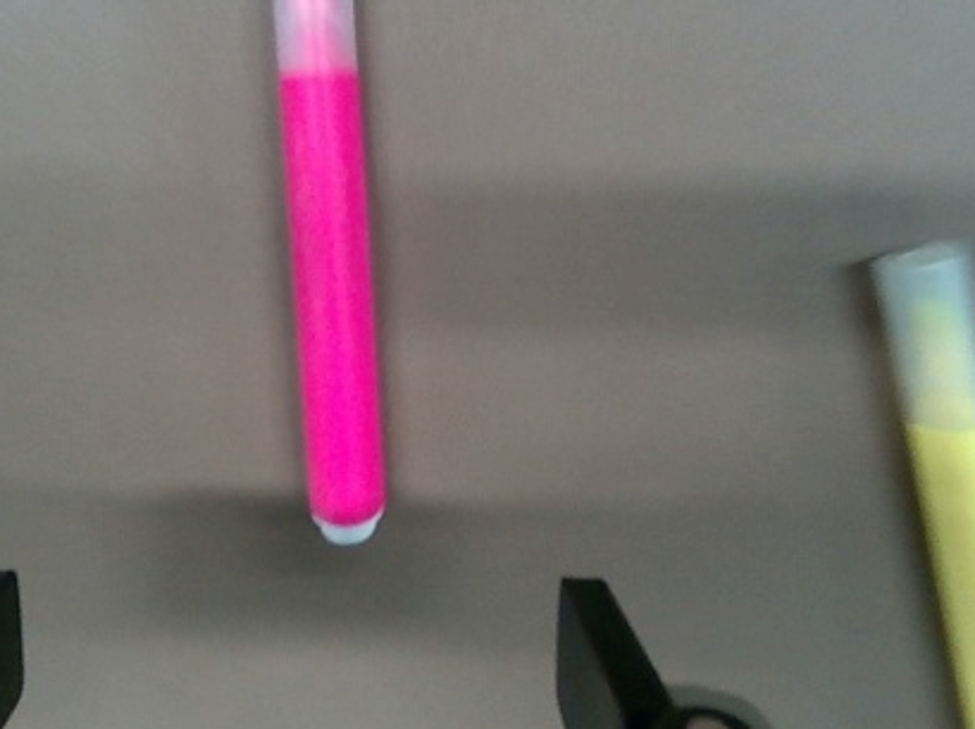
Query: Please indicate whether the gripper jaws are to the right or left of the yellow pen at (928, 291) in the image.
Result: left
Query: To get to the yellow pen at (928, 291), what vertical direction in the photo does the magenta pen at (318, 101) need to move in?
Result: down
Query: Does the magenta pen at (318, 101) have to move left or right to be centred horizontally in the picture?
Result: right
